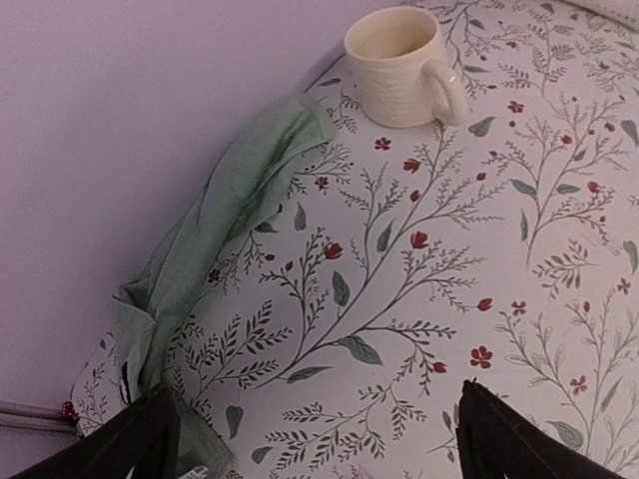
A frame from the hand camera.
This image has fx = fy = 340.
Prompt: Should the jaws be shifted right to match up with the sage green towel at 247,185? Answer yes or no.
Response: no

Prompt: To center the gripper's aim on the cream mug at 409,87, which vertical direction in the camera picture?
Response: up

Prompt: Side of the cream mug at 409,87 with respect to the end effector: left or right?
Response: right

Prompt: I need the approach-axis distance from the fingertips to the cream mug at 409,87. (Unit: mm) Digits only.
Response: 233

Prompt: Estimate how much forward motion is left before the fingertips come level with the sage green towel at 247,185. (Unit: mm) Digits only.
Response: 254

